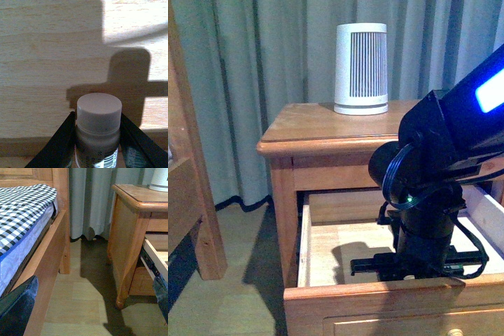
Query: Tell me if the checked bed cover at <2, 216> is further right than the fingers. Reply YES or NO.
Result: NO
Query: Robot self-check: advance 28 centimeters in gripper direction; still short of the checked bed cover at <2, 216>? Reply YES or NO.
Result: NO
